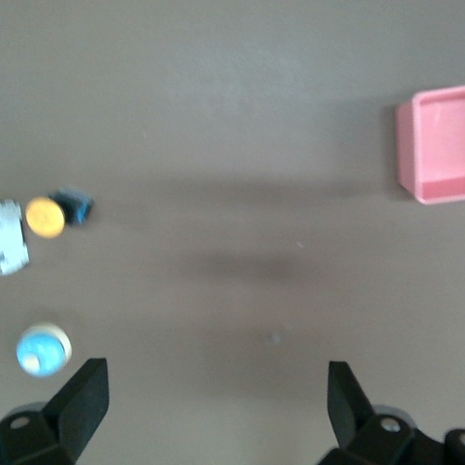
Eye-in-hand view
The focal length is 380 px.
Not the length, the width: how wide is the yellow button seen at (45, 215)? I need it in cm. 4.3 cm
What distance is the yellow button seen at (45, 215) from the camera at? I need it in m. 0.385 m
